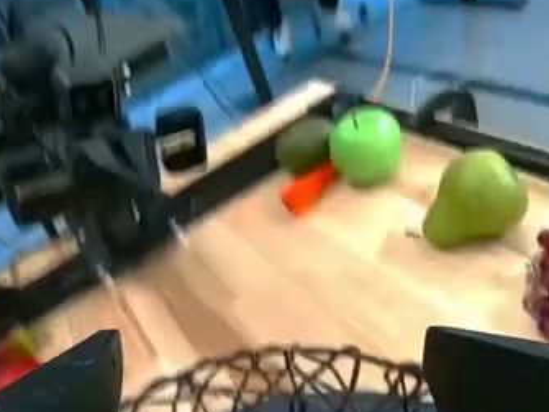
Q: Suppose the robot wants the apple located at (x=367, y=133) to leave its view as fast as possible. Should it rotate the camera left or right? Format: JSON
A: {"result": "left"}
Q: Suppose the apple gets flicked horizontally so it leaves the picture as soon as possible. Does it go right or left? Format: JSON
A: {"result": "right"}
